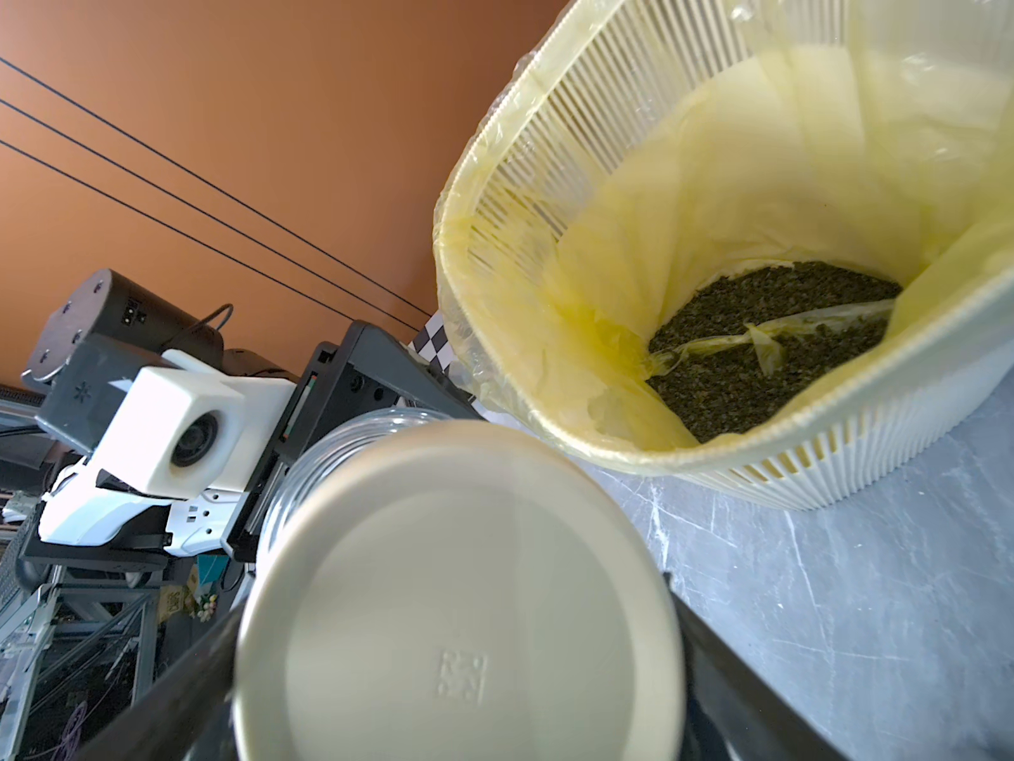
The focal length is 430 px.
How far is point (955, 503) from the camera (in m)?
0.291
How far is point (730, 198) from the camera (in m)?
0.357
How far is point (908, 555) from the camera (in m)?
0.298
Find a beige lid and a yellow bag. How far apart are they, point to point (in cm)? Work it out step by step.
Beige lid: pixel (456, 592), depth ≈ 7.3 cm
Yellow bag: pixel (523, 164), depth ≈ 29.4 cm
Difference in the image plane ≈ 17.4 cm
Depth difference = 29.4 - 7.3 = 22.1 cm
Straight-line distance = √(difference in the image plane² + depth difference²) = √(17.4² + 22.1²) = 28.1 cm
